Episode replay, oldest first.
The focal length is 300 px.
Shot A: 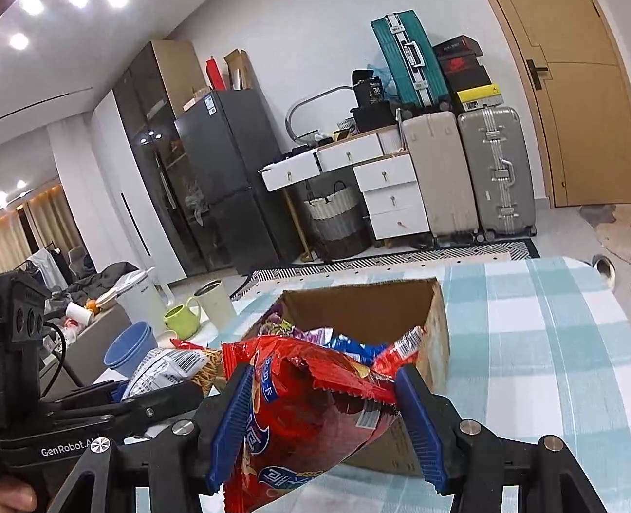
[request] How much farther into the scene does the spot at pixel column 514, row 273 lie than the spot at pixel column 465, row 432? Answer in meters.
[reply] 0.37
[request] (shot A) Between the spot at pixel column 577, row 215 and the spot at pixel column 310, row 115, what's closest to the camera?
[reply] spot at pixel column 577, row 215
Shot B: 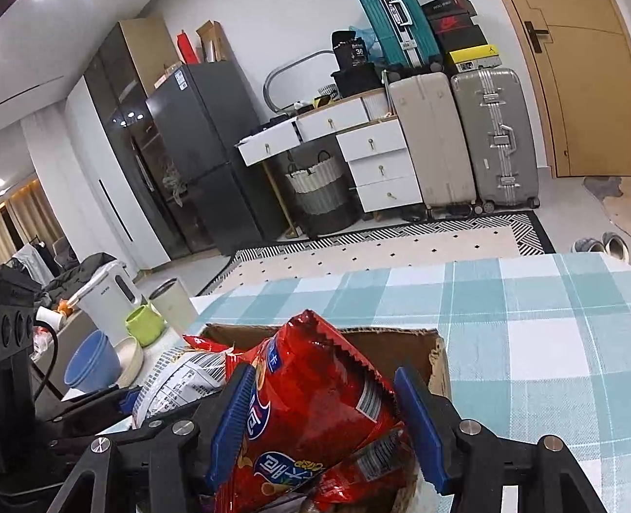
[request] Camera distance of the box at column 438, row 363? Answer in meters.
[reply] 0.14
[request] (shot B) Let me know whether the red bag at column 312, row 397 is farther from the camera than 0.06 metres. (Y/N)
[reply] Y
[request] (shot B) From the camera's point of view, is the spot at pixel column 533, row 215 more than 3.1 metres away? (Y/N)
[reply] N
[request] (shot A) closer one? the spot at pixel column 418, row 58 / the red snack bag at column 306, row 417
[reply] red snack bag at column 306, row 417
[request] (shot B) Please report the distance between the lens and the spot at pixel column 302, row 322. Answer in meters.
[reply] 0.12
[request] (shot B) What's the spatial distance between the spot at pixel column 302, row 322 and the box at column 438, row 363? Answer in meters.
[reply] 0.08
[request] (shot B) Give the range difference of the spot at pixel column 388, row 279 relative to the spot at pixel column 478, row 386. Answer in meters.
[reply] 0.21
